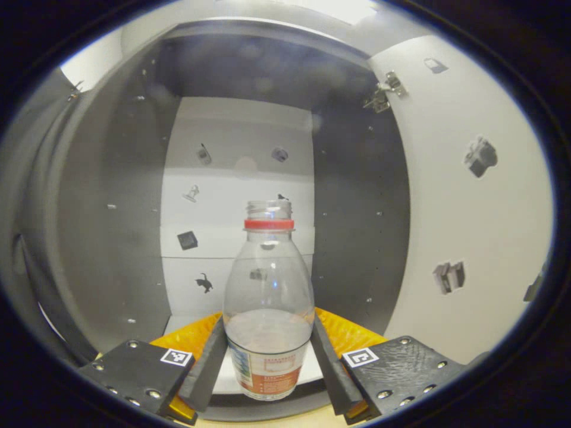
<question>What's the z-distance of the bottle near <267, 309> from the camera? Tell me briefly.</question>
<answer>Approximately 10 cm.</answer>
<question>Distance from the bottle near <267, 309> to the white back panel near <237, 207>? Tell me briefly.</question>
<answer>Looks like 35 cm.</answer>
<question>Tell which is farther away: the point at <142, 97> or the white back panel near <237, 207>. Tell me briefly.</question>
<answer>Looks like the white back panel near <237, 207>.</answer>
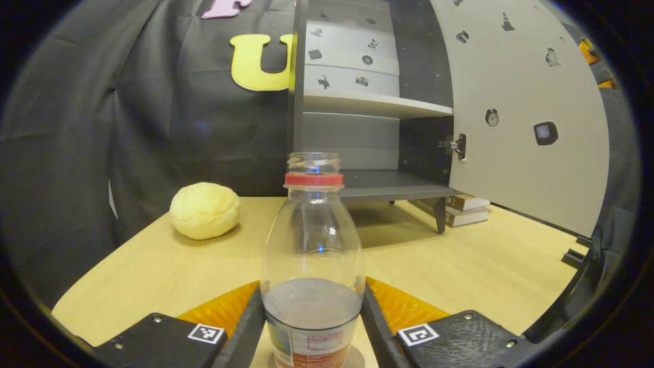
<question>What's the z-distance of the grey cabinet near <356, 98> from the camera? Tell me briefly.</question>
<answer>Approximately 39 cm.</answer>
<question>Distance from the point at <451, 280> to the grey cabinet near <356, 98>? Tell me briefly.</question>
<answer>Looks like 44 cm.</answer>
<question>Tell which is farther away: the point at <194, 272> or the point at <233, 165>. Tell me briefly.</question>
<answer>Looks like the point at <233, 165>.</answer>
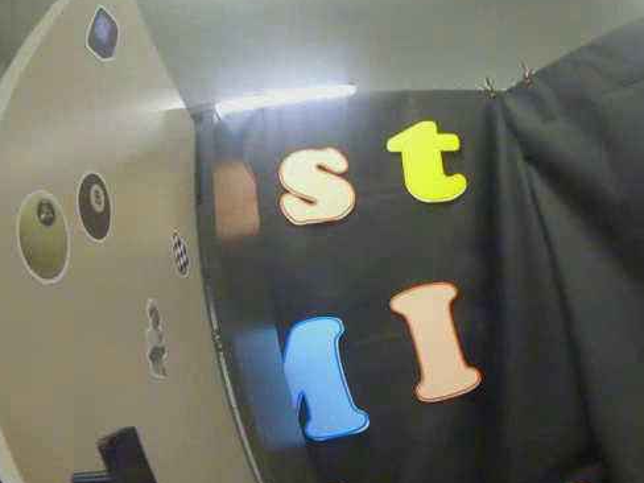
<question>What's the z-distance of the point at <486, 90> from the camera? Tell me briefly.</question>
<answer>Approximately 120 cm.</answer>
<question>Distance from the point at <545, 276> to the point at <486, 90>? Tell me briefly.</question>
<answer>Looks like 72 cm.</answer>
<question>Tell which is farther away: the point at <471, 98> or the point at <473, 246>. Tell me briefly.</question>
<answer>Looks like the point at <471, 98>.</answer>
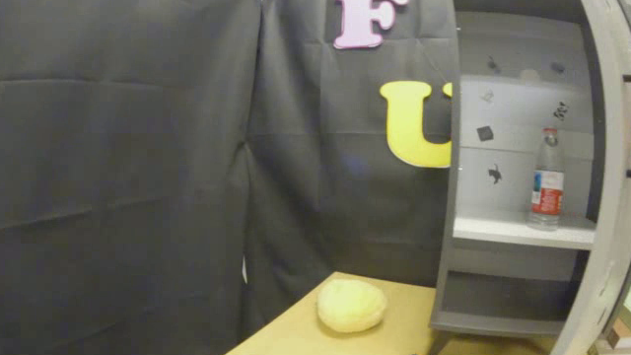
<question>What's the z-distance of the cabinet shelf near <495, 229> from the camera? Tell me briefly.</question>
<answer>Approximately 54 cm.</answer>
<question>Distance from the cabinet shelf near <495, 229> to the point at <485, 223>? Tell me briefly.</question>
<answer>Looks like 4 cm.</answer>
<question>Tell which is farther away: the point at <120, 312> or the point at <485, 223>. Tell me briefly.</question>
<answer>Looks like the point at <120, 312>.</answer>
